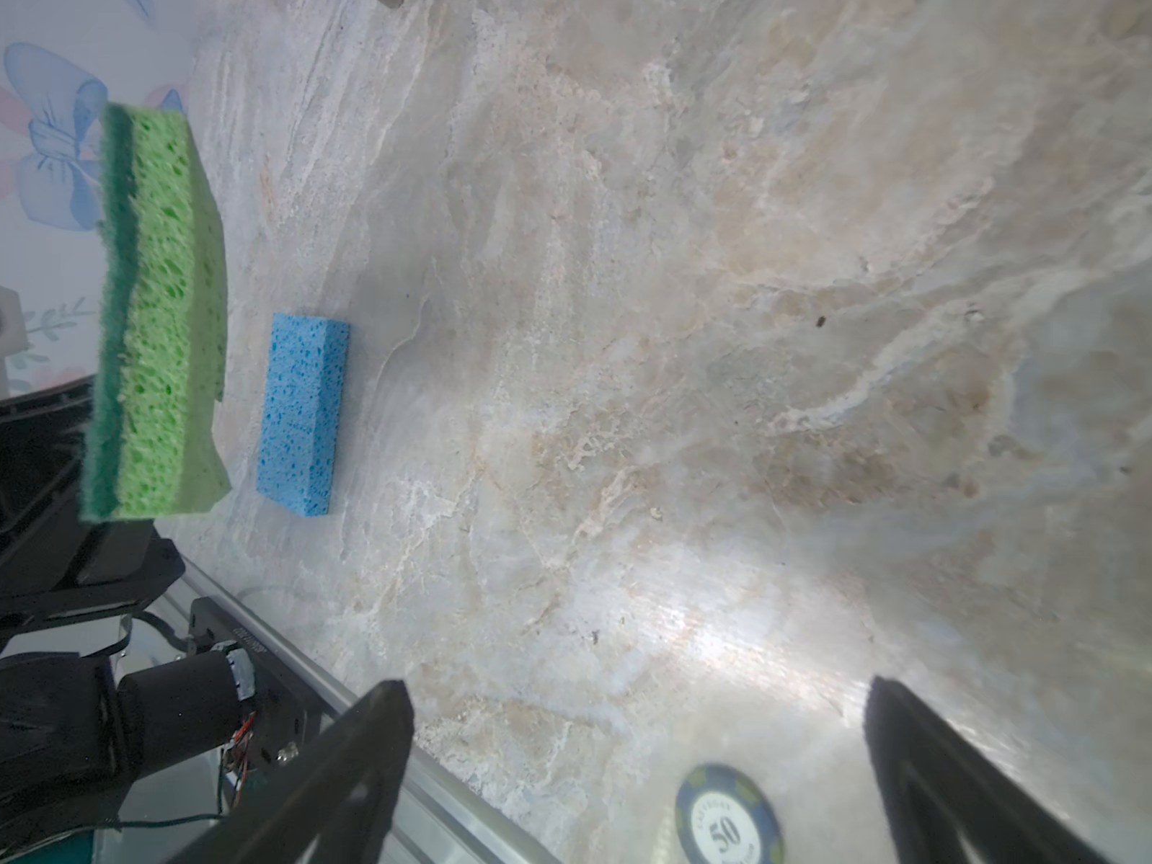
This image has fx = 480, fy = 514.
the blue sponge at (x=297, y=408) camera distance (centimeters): 32
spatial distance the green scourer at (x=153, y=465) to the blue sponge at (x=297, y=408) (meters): 0.20
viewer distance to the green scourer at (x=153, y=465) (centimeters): 14
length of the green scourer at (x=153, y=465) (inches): 5
